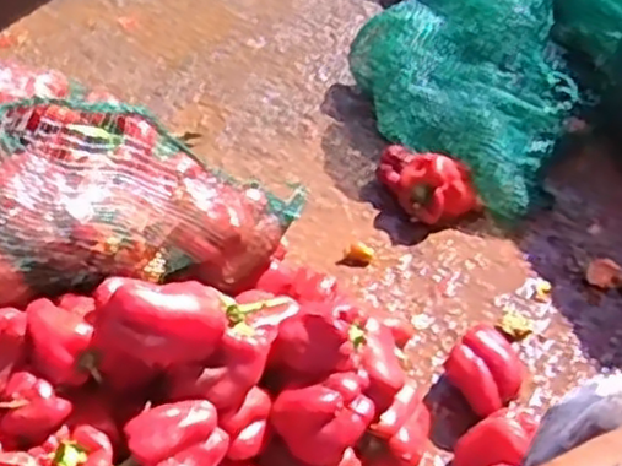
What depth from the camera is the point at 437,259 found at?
1.166 meters

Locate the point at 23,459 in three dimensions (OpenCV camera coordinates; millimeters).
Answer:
(-235, 185, 720)

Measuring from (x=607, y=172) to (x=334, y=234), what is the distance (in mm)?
405

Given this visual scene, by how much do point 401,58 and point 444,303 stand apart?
0.385 metres

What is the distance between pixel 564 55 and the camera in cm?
133.1

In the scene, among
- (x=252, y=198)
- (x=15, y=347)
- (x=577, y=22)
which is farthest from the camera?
(x=577, y=22)

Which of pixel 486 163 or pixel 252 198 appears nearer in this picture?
pixel 252 198

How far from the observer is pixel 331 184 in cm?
127.7

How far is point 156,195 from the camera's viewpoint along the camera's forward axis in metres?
0.857

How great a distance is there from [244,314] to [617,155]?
0.680 meters

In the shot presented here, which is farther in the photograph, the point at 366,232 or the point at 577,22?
the point at 577,22

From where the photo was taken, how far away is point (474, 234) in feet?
3.910

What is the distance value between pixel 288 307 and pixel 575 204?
535 millimetres

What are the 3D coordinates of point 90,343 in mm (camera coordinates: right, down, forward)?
(-191, 96, 764)

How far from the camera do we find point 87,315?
0.775 m

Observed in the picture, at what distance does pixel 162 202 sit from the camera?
855mm

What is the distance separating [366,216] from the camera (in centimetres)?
122.4

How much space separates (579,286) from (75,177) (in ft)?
2.104

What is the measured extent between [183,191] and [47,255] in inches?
6.09

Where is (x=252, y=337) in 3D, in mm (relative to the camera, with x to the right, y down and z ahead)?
(-55, 98, 823)

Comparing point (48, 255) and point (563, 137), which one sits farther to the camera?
point (563, 137)

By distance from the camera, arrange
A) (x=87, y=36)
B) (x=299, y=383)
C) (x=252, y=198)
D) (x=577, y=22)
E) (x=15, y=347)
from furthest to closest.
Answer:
(x=87, y=36)
(x=577, y=22)
(x=252, y=198)
(x=299, y=383)
(x=15, y=347)

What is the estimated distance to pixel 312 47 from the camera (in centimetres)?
154.3
